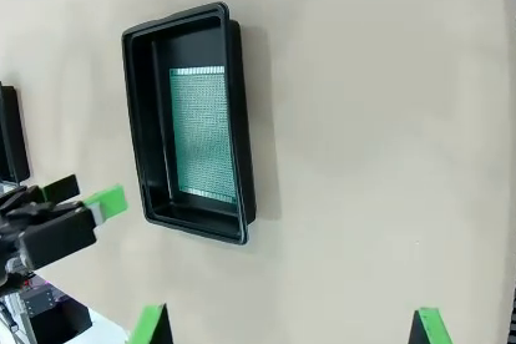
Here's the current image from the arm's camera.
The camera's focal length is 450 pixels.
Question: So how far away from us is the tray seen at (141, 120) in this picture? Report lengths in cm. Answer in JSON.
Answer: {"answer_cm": 40.8}

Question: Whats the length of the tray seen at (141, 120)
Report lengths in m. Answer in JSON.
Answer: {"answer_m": 0.192}

